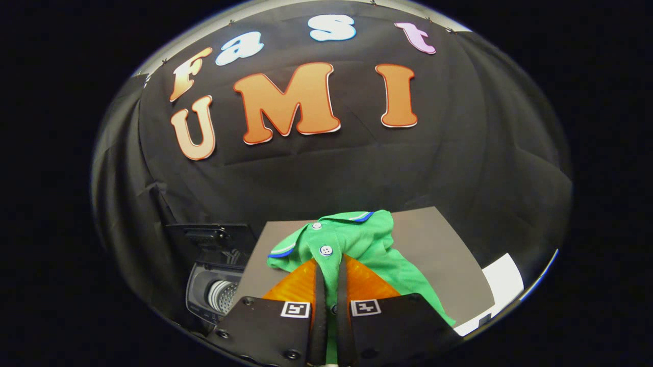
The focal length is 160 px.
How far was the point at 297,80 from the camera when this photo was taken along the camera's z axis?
1.501ft

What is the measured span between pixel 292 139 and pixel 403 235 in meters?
0.519

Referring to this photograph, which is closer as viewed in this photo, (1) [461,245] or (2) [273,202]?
(1) [461,245]

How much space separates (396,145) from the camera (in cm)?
60.3

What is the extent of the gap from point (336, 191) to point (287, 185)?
0.701 feet

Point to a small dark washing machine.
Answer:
(211, 290)

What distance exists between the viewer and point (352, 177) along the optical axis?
679mm

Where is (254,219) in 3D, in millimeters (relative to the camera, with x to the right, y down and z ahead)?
(-410, 209, 793)

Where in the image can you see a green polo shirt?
(377, 244)

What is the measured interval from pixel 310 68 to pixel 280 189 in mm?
583

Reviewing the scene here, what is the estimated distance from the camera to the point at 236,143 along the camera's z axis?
57.5 cm

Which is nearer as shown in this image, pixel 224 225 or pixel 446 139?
pixel 224 225

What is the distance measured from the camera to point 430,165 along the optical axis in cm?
64.9

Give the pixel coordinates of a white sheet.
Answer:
(502, 283)

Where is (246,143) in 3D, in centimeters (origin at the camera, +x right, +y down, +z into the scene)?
(-34.1, -19.6, 57.9)

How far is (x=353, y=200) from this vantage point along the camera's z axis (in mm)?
739

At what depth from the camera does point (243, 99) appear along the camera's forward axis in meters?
0.477

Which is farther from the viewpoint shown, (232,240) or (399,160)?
(399,160)

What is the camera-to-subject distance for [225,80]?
0.414 meters

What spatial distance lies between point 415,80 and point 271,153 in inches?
26.66
